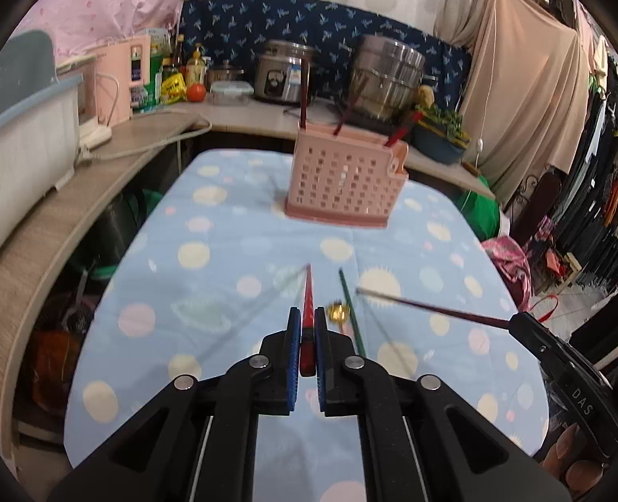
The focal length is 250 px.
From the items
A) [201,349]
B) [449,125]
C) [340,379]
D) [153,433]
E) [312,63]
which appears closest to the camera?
[153,433]

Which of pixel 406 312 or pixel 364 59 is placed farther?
pixel 364 59

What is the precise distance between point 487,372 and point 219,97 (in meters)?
0.982

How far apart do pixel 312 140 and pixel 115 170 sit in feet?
1.064

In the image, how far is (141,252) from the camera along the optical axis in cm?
28.3

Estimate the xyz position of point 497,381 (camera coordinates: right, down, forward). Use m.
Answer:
(0.273, 0.190, 0.238)

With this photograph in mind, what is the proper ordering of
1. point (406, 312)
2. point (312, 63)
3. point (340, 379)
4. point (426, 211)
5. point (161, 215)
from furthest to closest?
1. point (312, 63)
2. point (426, 211)
3. point (161, 215)
4. point (406, 312)
5. point (340, 379)

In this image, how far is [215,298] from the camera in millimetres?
265

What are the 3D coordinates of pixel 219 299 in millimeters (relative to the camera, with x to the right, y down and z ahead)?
(-104, 56, 266)

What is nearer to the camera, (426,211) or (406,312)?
(406,312)

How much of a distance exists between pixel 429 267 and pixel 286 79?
77.8 cm

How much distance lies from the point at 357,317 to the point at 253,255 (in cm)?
15.8

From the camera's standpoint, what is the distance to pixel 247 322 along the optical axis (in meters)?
0.255

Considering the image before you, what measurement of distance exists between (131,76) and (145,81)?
5.4 cm

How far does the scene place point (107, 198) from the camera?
25.9 cm

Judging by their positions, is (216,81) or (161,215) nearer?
(161,215)

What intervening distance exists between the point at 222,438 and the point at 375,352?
9.70 inches

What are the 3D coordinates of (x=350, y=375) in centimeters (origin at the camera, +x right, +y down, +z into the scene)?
(1.3, 3.9, 7.0)

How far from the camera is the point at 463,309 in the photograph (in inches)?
12.74

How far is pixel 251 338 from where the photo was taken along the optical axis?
243 mm

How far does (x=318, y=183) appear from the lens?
1.167ft

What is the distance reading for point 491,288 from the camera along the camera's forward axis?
37.7 centimetres

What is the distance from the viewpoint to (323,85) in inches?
39.66
